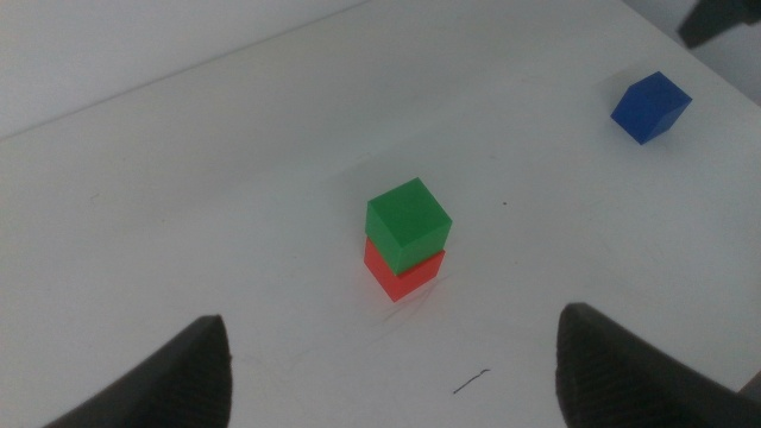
the green cube at (408, 225) lateral offset from jaws (cm) = 2 to the right
tool tip to the green cube at (408, 225) along axis (cm) = 28
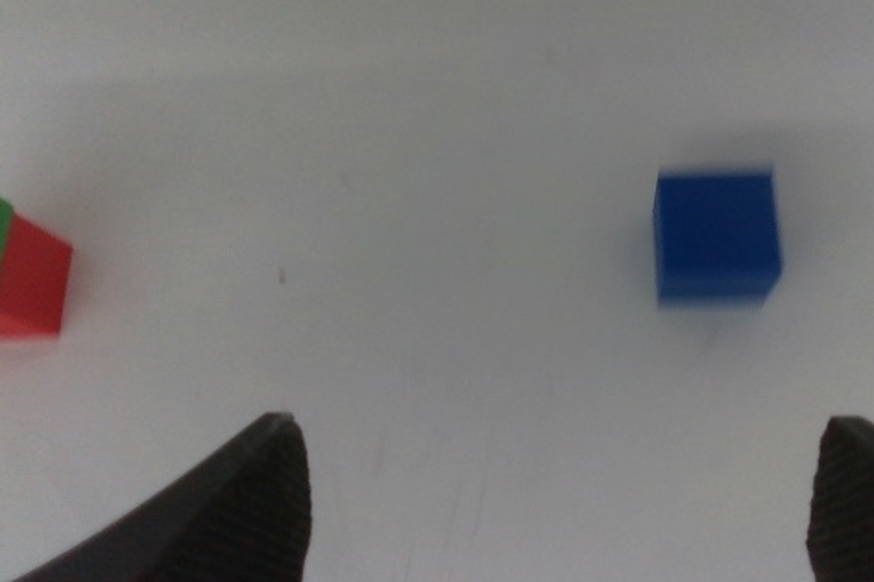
the deep-blue cube at (716, 233) lateral offset from jaws (cm) = 8 to the right
tool tip to the deep-blue cube at (716, 233) along axis (cm) = 24
